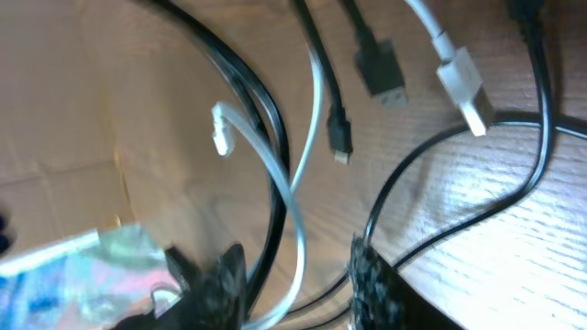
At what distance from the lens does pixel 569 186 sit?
0.124 meters

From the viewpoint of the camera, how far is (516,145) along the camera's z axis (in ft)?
0.441

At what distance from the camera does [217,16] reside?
29.1 cm

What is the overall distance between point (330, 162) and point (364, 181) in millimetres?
32

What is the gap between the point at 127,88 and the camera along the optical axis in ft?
1.969

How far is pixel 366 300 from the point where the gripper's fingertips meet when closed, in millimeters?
27

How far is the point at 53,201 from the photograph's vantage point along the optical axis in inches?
31.44

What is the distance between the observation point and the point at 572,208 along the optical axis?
4.93 inches

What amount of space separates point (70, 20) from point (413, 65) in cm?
90.9

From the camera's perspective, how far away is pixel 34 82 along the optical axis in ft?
2.375

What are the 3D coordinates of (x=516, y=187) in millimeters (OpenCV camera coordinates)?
(106, 11, 138)

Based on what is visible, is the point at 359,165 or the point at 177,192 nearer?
the point at 359,165

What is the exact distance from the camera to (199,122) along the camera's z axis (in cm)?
38.3

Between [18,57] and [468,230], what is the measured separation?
37.72 inches

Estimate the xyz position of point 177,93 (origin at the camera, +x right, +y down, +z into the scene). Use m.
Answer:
(-0.158, -0.099, 0.414)

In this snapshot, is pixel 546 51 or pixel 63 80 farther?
pixel 63 80

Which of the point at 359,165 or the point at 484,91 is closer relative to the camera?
the point at 484,91

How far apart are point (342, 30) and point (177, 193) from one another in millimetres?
436

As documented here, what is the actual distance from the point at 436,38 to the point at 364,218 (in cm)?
12.3

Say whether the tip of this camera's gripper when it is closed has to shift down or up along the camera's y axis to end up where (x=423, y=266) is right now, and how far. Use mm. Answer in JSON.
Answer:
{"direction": "down", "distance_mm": 30}

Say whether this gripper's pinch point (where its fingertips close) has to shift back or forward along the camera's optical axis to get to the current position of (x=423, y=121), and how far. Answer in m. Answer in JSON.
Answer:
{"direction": "forward", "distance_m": 0.070}

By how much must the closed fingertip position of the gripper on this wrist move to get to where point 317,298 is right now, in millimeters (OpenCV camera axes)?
(26, 94, 188)

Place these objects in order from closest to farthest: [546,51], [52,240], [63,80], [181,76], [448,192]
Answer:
1. [546,51]
2. [448,192]
3. [181,76]
4. [63,80]
5. [52,240]

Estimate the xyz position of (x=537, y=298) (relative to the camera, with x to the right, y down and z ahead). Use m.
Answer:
(0.120, 0.065, 0.143)

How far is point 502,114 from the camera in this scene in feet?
0.445

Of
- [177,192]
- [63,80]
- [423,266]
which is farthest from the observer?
[63,80]

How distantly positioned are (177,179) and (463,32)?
1.537ft
